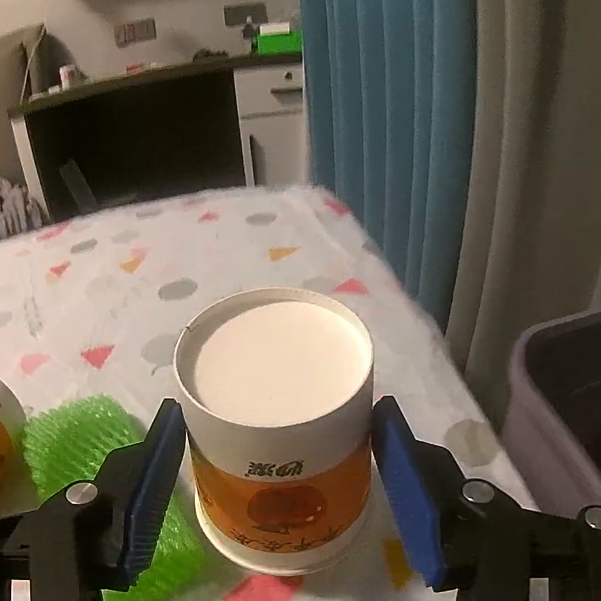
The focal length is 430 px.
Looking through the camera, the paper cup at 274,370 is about 0.108 meters away.
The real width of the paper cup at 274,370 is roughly 0.047 meters.
